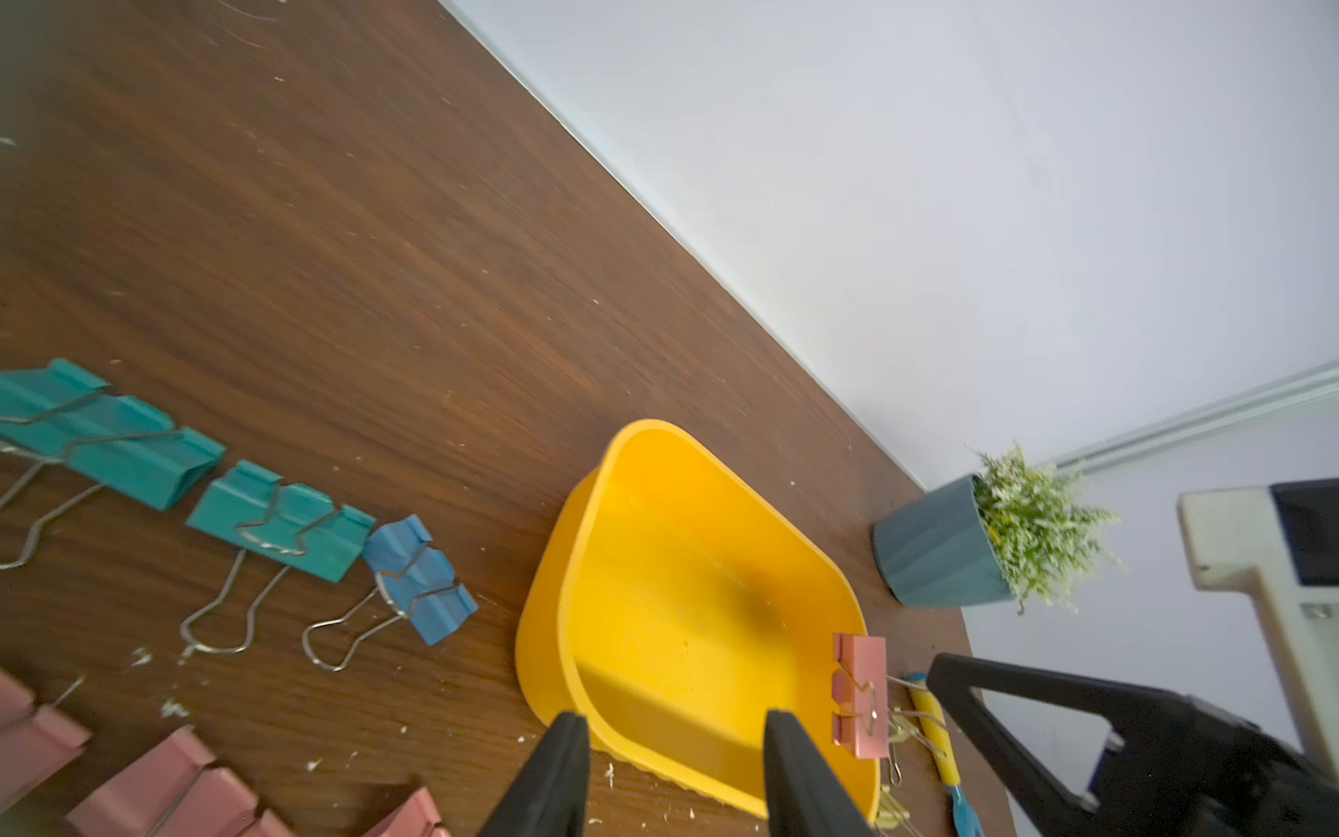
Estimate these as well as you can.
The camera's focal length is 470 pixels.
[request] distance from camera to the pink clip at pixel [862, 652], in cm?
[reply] About 22.9 cm from the camera.
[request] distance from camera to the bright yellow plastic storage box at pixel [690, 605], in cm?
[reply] About 32.7 cm from the camera.
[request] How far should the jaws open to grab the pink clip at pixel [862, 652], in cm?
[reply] I'd put it at 2.5 cm.
